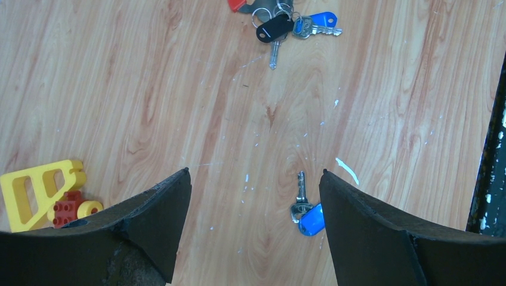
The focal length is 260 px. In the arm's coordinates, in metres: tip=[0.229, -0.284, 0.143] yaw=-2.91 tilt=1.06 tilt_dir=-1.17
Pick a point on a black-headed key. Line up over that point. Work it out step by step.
Black-headed key: at (278, 26)
Spot straight below the gripper: (291, 179)
Gap right in the picture ≈ -0.009 m
Gap up in the picture ≈ 0.165 m
Picture right, in the arm's axes = (cos(yaw), sin(yaw)) = (cos(-2.91), sin(-2.91)) = (-0.973, -0.230)
Picture up, in the arm's axes = (-sin(yaw), cos(yaw)) = (0.230, -0.973)
Move = gap right × picture right + gap up × picture up = -0.009 × (-0.973, -0.230) + 0.165 × (0.230, -0.973) = (0.047, -0.158) m
Goal = tip + move = (0.229, -0.284) + (0.047, -0.158) = (0.276, -0.442) m
Length of the move = √(0.047² + (-0.158)²) = 0.165 m
Lined up before moving (within 0.02 m)? 0.165 ≥ 0.02, so no
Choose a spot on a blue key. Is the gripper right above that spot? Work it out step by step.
Blue key: at (311, 223)
Spot straight below the gripper: (291, 179)
Gap right in the picture ≈ 0.021 m
Gap up in the picture ≈ -0.044 m
Picture right, in the arm's axes = (cos(yaw), sin(yaw)) = (cos(-2.91), sin(-2.91)) = (-0.973, -0.230)
Picture up, in the arm's axes = (-sin(yaw), cos(yaw)) = (0.230, -0.973)
Move = gap right × picture right + gap up × picture up = 0.021 × (-0.973, -0.230) + (-0.044) × (0.230, -0.973) = (-0.031, 0.038) m
Goal = tip + move = (0.229, -0.284) + (-0.031, 0.038) = (0.198, -0.246) m
Length of the move = √((-0.031)² + 0.038²) = 0.049 m
Lined up (within 0.02 m)? 0.049 ≥ 0.02, so no
